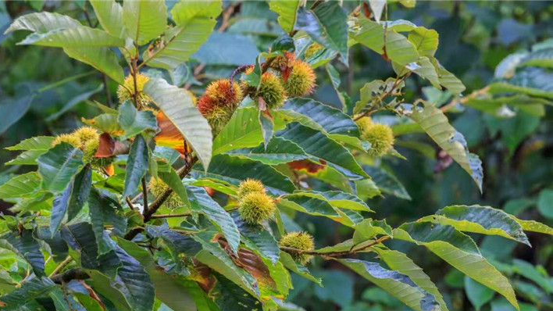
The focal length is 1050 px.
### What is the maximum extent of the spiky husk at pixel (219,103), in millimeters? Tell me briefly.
Roughly 61 millimetres at its longest.

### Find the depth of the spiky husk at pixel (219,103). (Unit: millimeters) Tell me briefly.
1127 millimetres or so.

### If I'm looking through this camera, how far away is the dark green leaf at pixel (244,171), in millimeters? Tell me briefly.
The dark green leaf at pixel (244,171) sits about 1184 millimetres away.

